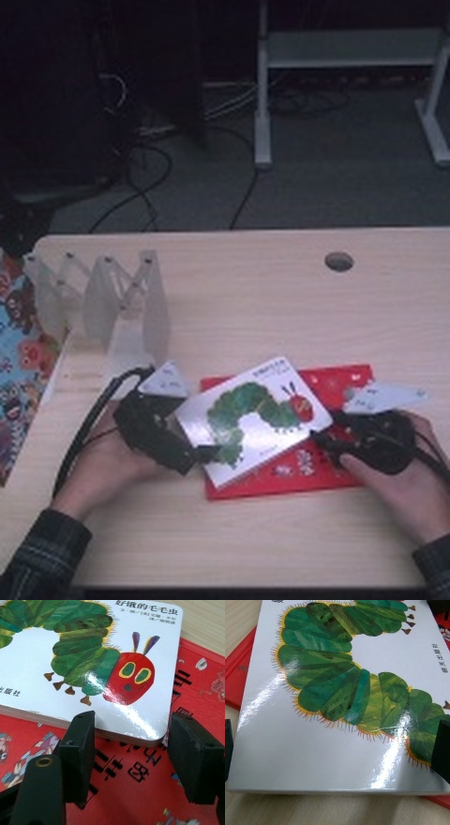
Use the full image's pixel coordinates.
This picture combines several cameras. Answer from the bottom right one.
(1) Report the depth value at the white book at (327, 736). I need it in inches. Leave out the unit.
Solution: 3.8
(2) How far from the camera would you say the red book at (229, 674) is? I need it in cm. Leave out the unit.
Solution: 12.0
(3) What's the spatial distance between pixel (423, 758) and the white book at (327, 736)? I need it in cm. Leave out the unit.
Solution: 4.6
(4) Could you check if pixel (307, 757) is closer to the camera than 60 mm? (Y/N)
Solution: N.
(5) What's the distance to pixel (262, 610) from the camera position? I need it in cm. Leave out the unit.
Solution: 12.6
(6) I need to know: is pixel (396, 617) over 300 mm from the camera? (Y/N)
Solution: N.
